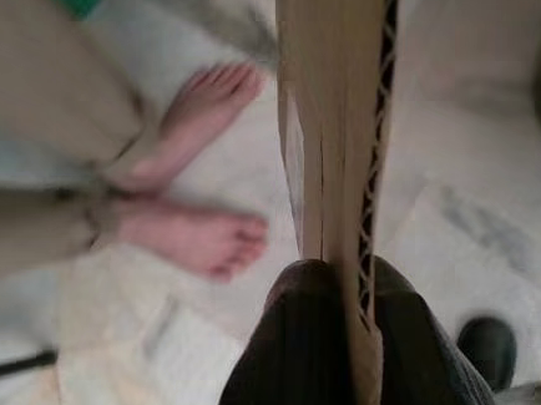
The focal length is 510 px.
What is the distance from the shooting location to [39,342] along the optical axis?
2.493 ft

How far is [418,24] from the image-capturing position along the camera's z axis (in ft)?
2.052

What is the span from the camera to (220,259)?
0.672 meters

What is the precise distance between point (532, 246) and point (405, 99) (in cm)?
23.8

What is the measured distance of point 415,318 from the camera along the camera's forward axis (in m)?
0.068

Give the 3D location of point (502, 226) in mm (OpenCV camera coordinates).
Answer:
(283, 28, 594)

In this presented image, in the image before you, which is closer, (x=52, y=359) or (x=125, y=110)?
(x=125, y=110)

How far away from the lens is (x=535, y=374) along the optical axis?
0.575 m

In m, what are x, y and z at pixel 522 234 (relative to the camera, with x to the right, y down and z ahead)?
(0.305, 0.039, 0.587)

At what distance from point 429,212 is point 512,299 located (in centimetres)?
14.6

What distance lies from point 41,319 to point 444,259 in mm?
589

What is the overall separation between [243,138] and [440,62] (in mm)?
270

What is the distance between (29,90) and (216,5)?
1.264ft

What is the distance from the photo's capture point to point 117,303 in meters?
0.727

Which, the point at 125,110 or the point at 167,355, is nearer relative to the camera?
the point at 125,110

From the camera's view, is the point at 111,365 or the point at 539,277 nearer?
the point at 539,277

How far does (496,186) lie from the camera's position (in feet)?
1.957

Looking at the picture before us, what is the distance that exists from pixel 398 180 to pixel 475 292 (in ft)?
0.554

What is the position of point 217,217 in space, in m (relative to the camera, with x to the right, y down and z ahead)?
(-0.069, 0.020, 0.668)

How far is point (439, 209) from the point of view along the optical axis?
0.617 metres

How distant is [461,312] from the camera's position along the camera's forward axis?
23.66 inches
